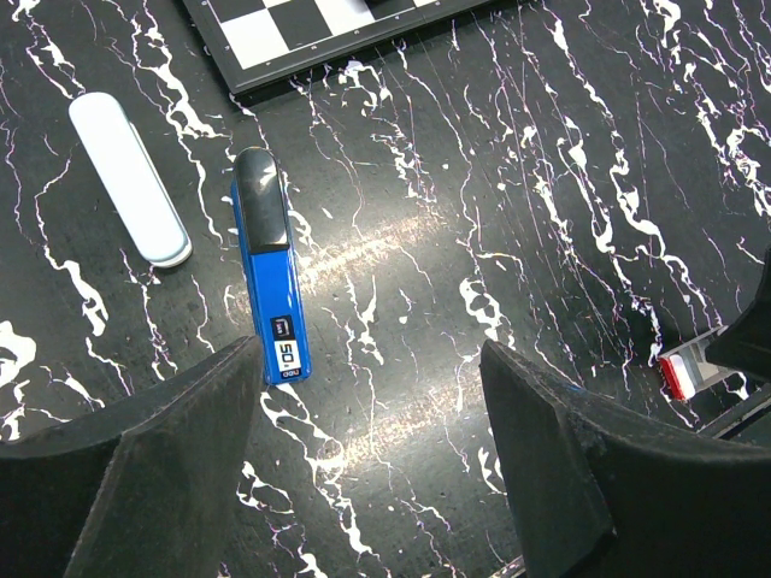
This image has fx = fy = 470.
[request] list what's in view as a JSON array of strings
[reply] ["blue and black stapler-like object", "long white rounded object", "part of a checkered board", "small red and white item at the right", "dark gripper fingers", "dark veined surface"]
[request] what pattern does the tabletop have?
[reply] black marble look with white veins
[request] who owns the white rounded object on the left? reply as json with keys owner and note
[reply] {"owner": null, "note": "can't tell from a photo"}
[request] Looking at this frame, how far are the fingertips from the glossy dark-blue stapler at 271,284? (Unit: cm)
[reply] ~15.3 centimeters.
